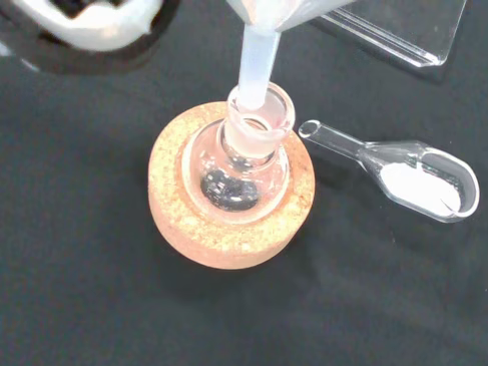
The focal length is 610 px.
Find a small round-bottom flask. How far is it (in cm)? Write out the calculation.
Pixel: (234, 159)
Edge pixels: (186, 147), (286, 156)
Span in pixels = sqrt((286 - 186)**2 + (156 - 147)**2) = 100 px
Physical span ~ 4.6 cm
Depth = focal length * physical span / span in pixels = 610 * 4.6 / 100 = 28.1 cm
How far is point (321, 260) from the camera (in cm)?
32.3
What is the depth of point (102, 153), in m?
0.31
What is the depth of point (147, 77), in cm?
32.7
